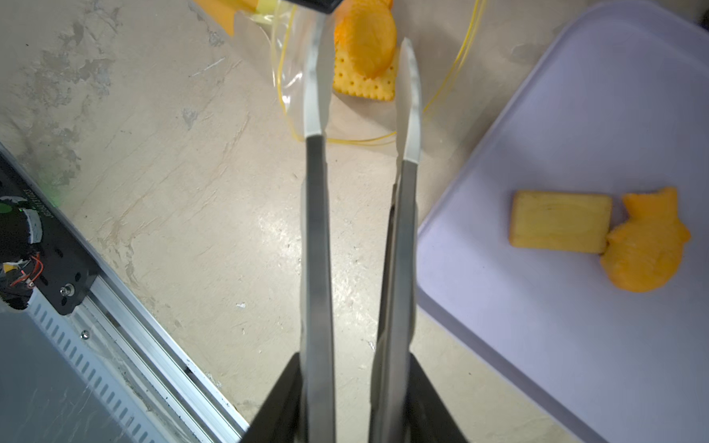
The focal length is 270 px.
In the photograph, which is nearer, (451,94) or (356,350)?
(451,94)

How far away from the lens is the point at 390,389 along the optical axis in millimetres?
82

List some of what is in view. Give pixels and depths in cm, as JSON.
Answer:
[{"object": "square cracker", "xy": [362, 85], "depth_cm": 18.2}, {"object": "orange fish cookie", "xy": [642, 246], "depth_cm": 16.2}, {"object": "rectangular cookie", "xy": [560, 221], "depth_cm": 17.9}, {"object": "lilac tray", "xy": [596, 354], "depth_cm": 19.0}]

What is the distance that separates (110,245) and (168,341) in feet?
0.372

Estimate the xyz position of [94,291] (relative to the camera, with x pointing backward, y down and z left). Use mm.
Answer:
(-299, 72, 289)

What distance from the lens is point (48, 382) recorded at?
1.062ft

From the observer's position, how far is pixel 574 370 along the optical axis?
0.636ft

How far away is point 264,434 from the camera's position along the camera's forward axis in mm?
62

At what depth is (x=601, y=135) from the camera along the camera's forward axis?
0.587 ft

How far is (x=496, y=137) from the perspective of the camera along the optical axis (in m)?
0.193

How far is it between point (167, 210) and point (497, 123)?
300 millimetres

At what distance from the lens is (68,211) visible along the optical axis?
0.295 m

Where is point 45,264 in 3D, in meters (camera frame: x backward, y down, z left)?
(-0.298, 0.045, 0.343)

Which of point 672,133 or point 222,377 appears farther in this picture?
point 222,377

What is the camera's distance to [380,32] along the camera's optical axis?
171 millimetres

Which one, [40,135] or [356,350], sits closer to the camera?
[356,350]

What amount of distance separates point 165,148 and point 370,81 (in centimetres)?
20.9

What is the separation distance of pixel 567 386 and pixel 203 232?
32.1cm
